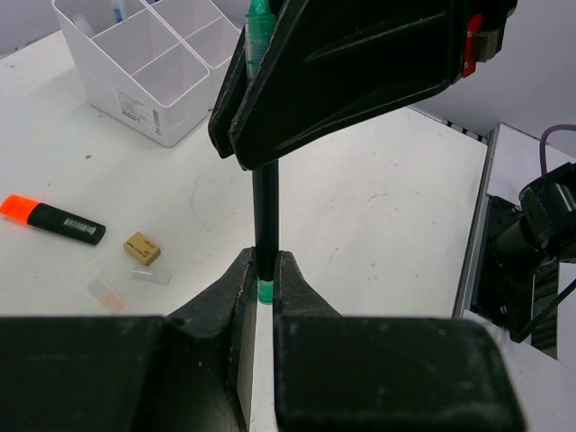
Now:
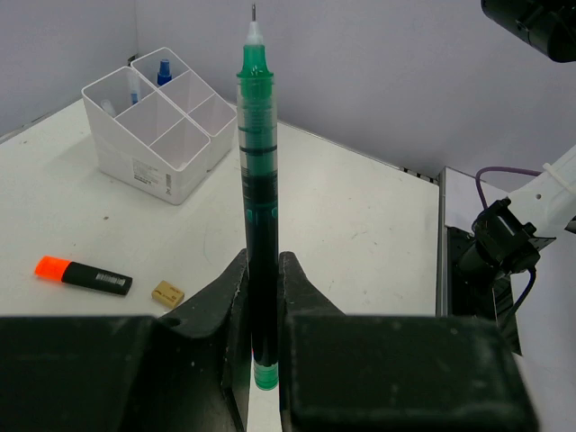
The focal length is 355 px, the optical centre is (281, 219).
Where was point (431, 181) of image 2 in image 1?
[479, 139]
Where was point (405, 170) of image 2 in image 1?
[449, 124]
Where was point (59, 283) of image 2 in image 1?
[25, 226]
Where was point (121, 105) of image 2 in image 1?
[105, 24]
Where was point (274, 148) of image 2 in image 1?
moved
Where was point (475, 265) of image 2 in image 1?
[516, 246]
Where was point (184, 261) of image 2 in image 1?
[166, 212]
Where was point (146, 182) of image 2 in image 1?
[134, 118]
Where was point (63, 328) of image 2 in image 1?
on the gripper
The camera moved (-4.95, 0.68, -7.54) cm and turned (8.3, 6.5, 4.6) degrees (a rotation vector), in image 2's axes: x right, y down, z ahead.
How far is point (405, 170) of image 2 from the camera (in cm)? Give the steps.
Same point in image 1: (449, 124)
Lens distortion: small
With the camera's turn undone = (449, 124) rotated by (-8.3, -6.5, -4.6) degrees = (393, 170)
Shift in x = 393 - 405 = -12 px
Pixels from centre = 393 - 281 = 112 px
Depth = (focal length · move right - pixels from centre · move ahead) / shift = (355 · (-4.95) - 112 · (-7.54)) / (-12) = (-1757.25 - (-844.48)) / (-12) = -912.77 / (-12) = 76.1 cm
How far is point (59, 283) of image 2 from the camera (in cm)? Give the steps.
Same point in image 1: (25, 226)
Lens distortion: small
With the camera's turn undone = (25, 226) rotated by (-8.3, -6.5, -4.6) degrees = (-44, 306)
Shift in x = -44 - 59 = -103 px
Pixels from centre = -44 - 281 = -325 px
Depth = (focal length · move right - pixels from centre · move ahead) / shift = (355 · (-4.95) - (-325) · (-7.54)) / (-103) = (-1757.25 - 2450.5) / (-103) = -4207.75 / (-103) = 40.9 cm
